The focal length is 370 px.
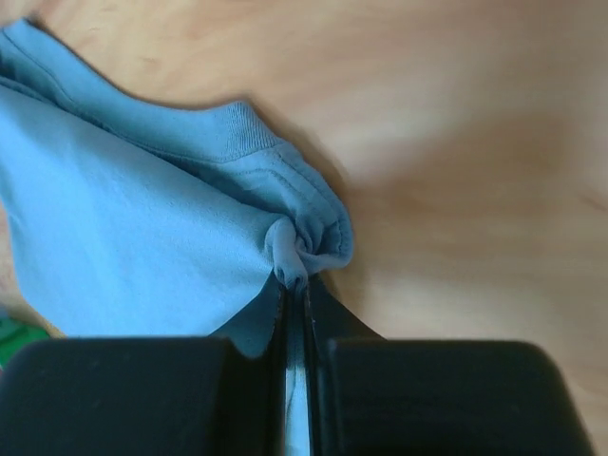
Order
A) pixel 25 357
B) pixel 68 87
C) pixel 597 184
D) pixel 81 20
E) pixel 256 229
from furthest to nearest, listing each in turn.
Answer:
1. pixel 68 87
2. pixel 81 20
3. pixel 256 229
4. pixel 597 184
5. pixel 25 357

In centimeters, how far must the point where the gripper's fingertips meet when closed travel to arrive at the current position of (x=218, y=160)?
5.8

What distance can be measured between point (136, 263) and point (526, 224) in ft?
0.603

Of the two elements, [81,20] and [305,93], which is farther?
[81,20]

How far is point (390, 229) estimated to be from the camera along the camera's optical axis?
0.129 meters

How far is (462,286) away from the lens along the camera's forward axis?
0.123 metres

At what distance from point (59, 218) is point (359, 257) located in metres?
0.199

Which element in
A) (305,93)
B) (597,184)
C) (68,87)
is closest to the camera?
(597,184)

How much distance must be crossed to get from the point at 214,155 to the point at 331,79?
62 mm

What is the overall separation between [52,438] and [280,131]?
0.120m

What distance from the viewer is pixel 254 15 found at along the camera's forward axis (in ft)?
0.399

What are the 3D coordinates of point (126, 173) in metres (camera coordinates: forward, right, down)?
(0.172, -0.081, -0.025)

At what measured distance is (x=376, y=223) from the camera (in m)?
0.131

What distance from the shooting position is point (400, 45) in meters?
0.101

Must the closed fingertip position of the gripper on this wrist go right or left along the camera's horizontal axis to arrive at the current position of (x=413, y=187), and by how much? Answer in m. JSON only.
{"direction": "right", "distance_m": 0.037}

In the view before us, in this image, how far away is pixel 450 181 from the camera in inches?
4.32

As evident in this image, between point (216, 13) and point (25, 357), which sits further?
point (216, 13)

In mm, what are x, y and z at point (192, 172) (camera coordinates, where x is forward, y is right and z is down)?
(166, -48, -24)

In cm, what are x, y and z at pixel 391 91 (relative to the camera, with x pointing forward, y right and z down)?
(10.8, 2.7, -4.0)

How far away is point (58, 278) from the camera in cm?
27.4

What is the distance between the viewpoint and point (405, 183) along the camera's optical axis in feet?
0.388

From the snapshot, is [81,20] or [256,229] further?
[81,20]

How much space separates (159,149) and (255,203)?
5.9 cm

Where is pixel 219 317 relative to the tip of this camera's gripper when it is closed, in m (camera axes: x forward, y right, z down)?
(0.028, -0.037, 0.024)

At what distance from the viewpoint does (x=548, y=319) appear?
112 mm

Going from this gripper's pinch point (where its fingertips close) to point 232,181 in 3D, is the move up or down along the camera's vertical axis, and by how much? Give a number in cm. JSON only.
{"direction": "up", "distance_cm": 3.9}

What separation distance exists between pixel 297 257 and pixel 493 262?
63 millimetres
